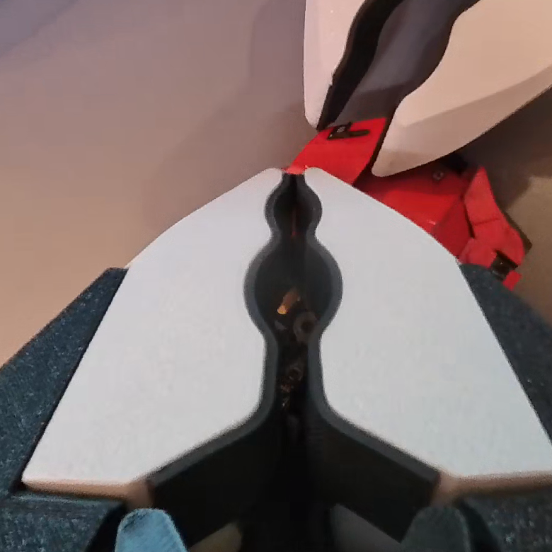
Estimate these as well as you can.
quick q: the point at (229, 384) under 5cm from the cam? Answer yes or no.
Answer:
no
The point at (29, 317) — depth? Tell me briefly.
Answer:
Measured from the camera, the point at (29, 317) is 18.2cm away.
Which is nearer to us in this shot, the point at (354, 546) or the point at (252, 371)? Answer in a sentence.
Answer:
Between the point at (354, 546) and the point at (252, 371), the lens is nearest to the point at (252, 371).
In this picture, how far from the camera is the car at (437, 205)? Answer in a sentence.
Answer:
From the viewpoint of this photo, the car at (437, 205) is 14.3cm away.
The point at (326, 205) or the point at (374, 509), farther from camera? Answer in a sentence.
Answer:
Out of the point at (326, 205) and the point at (374, 509), the one further from the camera is the point at (326, 205).
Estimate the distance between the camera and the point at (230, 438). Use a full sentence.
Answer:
The distance between the camera and the point at (230, 438) comes out to 7.1cm.
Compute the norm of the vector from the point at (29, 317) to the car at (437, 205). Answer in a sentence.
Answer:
The distance separating the point at (29, 317) and the car at (437, 205) is roughly 12.7cm.
